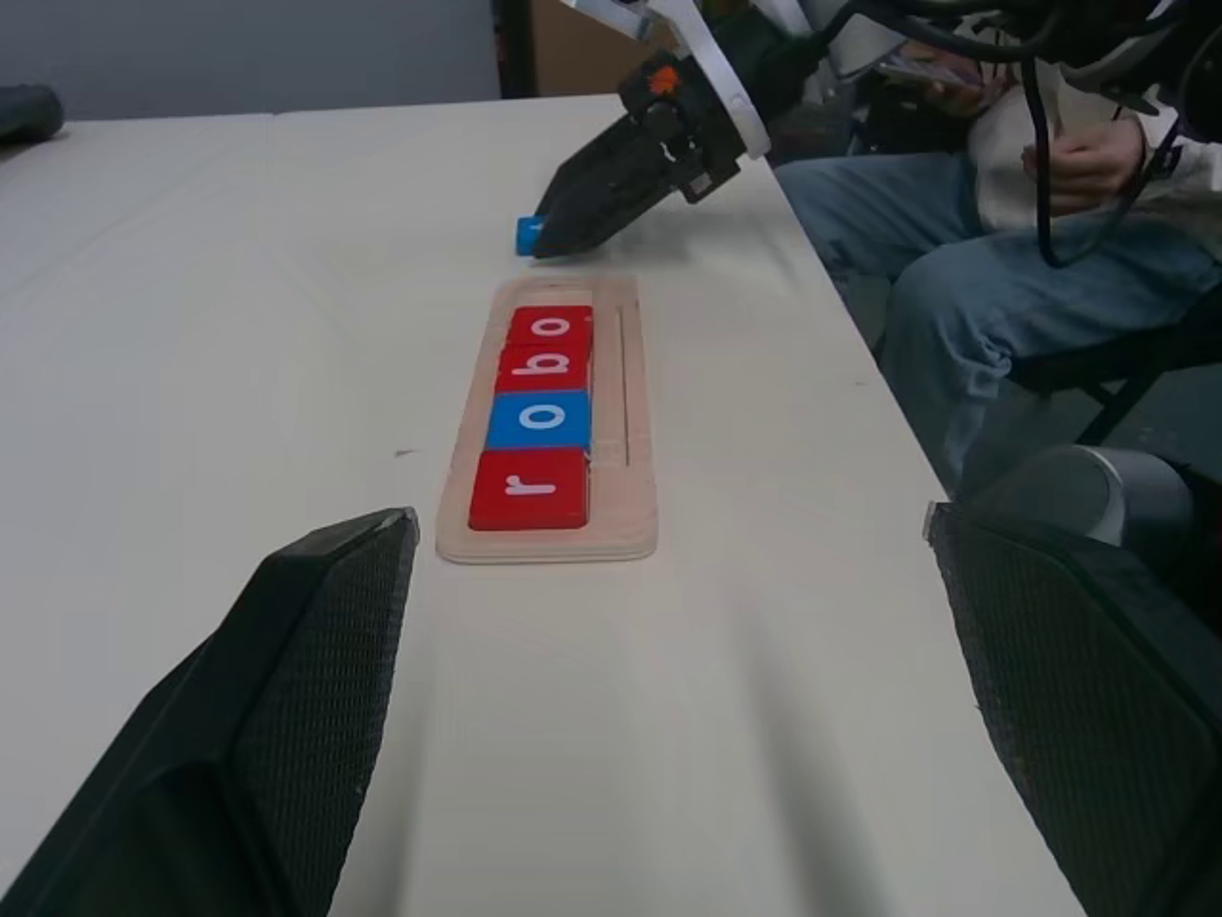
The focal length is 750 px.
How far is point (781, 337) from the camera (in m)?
0.302
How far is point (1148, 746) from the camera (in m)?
0.063
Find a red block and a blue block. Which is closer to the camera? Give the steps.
Red block: at (527, 488), depth ≈ 22.0 cm
Blue block: at (527, 419), depth ≈ 24.8 cm
Compare the depths: 22.0 < 24.8
Answer: red block
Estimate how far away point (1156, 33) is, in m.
0.307
